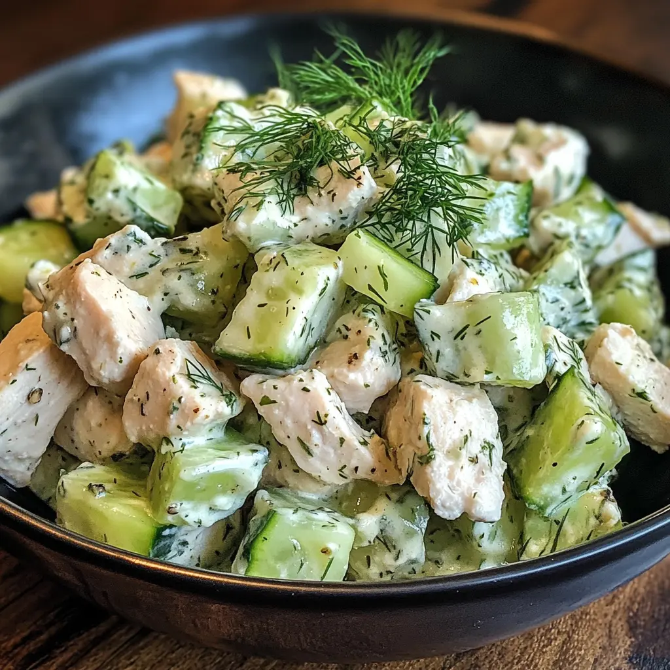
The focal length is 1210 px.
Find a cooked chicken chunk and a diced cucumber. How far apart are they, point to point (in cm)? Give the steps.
Cooked chicken chunk: at (320, 428), depth ~ 24.2 cm
Diced cucumber: at (564, 446), depth ~ 24.5 cm
Offset across the image ~ 4.9 cm
Depth offset = 24.5 - 24.2 = 0.3 cm
Total distance = sqrt(offset across the image**2 + depth offset**2) = sqrt(4.9**2 + 0.3**2) = 4.9 cm
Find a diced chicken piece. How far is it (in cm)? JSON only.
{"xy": [304, 211], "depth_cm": 26.0}
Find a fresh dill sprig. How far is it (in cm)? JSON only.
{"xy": [364, 73], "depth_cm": 29.1}
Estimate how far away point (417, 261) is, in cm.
26.0
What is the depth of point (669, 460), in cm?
27.2
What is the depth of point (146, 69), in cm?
38.9
